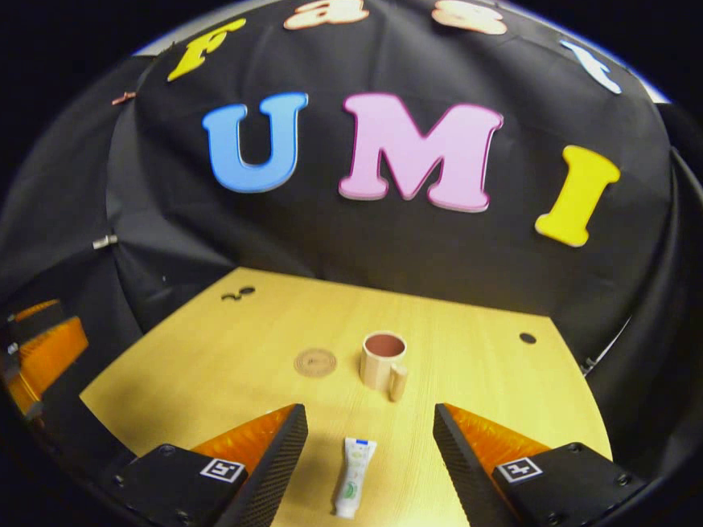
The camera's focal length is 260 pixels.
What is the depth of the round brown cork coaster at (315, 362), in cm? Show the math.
True span ≈ 9.3 cm
Edge pixels: (293, 363), (337, 363)
Span in the image = 337 - 293 = 44 px
Distance = focal length × true span / span in the image = 260 × 9.3 / 44 = 55.0 cm
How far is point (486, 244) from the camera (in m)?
0.608
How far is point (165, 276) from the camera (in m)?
0.751
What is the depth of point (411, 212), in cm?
59.3
